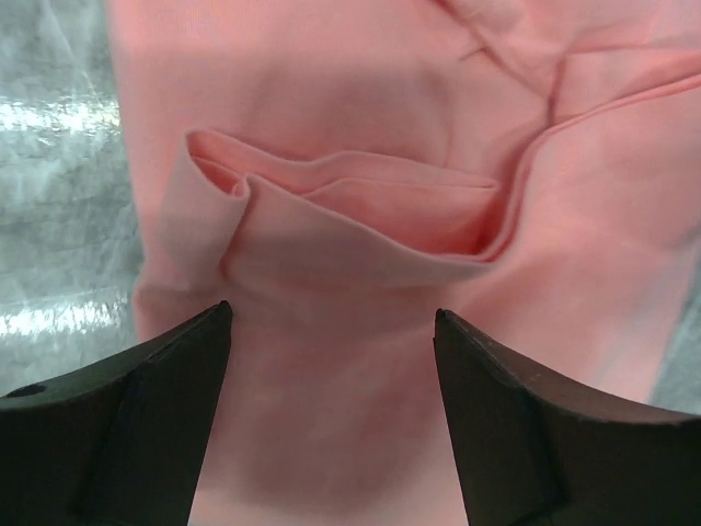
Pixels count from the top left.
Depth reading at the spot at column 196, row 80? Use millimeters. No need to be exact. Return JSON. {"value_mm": 131}
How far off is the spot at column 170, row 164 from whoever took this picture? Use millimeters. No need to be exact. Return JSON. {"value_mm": 134}
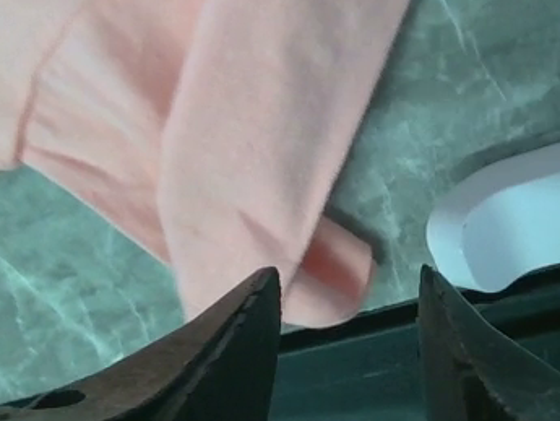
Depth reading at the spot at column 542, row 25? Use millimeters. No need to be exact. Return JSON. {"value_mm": 164}
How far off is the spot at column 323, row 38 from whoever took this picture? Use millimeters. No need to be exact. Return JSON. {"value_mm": 169}
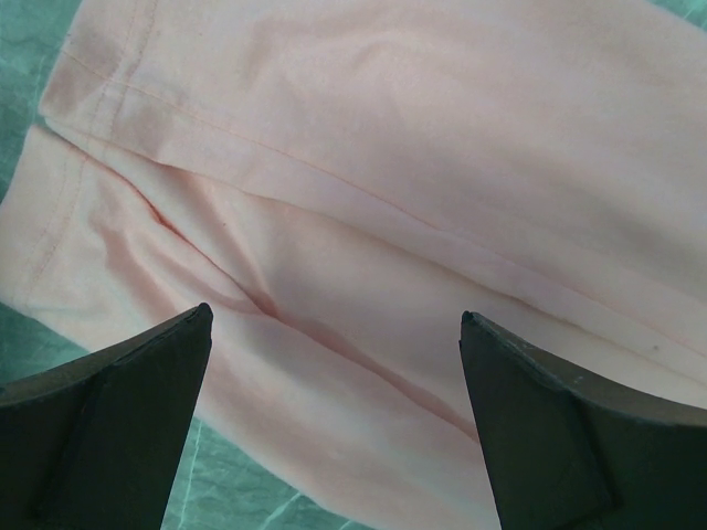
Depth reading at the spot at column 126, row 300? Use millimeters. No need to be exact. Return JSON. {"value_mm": 197}
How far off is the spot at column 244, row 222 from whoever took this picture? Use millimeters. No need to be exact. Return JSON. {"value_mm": 188}
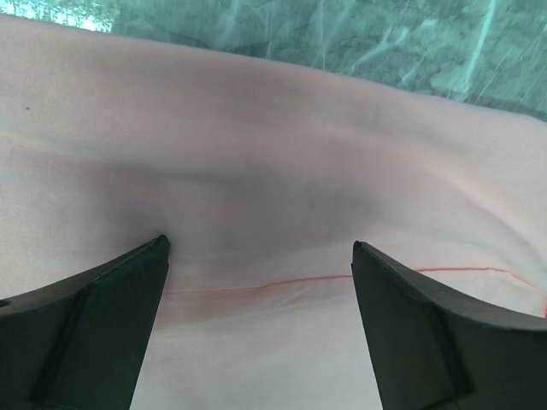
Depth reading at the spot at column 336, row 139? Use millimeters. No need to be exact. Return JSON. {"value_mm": 158}
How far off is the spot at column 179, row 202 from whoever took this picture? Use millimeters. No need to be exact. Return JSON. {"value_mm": 147}
